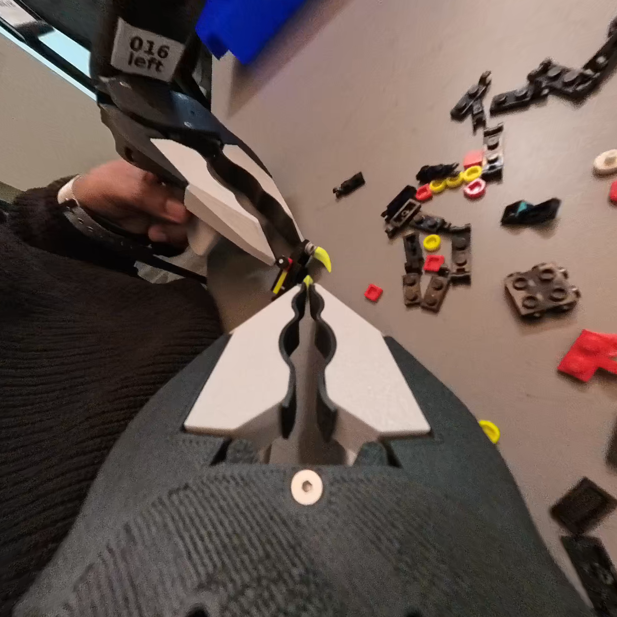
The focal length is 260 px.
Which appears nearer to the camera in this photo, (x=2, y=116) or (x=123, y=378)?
(x=123, y=378)

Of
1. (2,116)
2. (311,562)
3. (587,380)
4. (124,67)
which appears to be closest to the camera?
(311,562)

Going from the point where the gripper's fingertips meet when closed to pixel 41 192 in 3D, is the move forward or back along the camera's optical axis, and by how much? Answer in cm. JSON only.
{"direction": "forward", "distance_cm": 9.4}

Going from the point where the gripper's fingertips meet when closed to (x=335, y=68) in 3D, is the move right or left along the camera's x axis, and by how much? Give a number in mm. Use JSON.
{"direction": "right", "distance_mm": 24}

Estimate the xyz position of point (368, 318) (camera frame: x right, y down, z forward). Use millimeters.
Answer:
(34, 6, 144)

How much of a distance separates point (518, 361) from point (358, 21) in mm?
300

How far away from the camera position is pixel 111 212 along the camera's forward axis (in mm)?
213

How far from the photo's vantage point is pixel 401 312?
13.4 cm

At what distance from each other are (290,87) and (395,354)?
0.998 ft

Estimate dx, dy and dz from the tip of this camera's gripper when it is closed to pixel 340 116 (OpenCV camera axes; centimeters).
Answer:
(2.5, -13.8, 5.3)

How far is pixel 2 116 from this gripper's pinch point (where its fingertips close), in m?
4.336

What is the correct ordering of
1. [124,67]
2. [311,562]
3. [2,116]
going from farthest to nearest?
[2,116] → [124,67] → [311,562]

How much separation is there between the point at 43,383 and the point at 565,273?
0.256 meters

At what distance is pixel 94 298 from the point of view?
0.208m

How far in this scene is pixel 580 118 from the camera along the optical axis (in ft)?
0.359

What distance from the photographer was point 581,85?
11.1cm

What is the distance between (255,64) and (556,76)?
356 millimetres

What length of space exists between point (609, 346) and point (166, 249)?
11.55 inches

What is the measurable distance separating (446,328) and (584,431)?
5.3 centimetres

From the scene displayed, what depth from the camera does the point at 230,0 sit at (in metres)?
0.292

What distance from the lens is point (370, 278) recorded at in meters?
0.150

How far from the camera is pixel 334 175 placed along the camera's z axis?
192mm

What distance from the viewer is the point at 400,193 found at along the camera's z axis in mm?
148

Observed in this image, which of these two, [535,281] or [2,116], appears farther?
[2,116]

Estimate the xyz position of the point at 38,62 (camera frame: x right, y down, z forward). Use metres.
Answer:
(-2.663, -2.425, 2.552)

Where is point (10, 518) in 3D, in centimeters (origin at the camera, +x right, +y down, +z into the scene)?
(-13.0, 9.1, 11.2)

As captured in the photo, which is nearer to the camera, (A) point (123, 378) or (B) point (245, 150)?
(A) point (123, 378)
